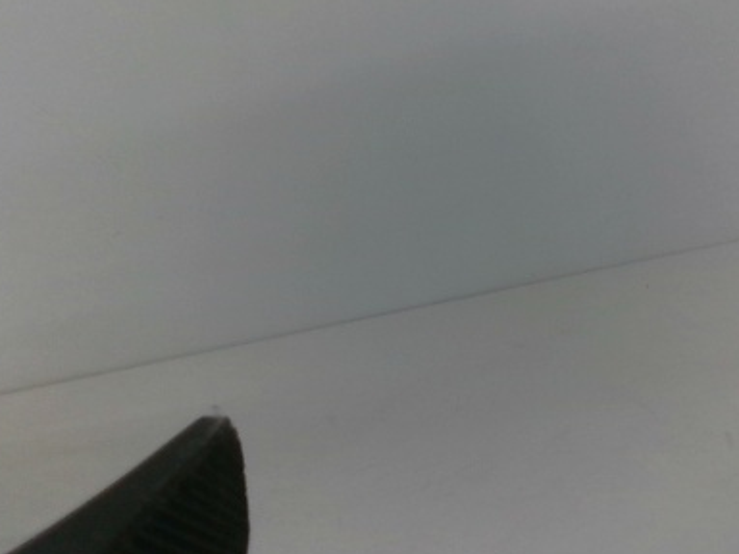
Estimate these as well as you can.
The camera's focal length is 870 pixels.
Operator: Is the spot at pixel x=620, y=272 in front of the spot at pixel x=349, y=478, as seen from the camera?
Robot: no
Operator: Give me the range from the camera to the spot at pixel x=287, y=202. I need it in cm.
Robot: 62.7
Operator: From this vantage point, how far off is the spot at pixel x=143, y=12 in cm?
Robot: 58.3
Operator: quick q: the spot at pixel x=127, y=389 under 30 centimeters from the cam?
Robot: no
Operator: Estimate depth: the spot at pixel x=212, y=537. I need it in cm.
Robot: 10.8
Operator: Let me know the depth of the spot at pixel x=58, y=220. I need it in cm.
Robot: 65.9
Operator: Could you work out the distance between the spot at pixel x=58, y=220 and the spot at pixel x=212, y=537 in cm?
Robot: 59.3
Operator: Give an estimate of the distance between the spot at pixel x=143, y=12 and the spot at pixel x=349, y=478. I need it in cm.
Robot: 33.2
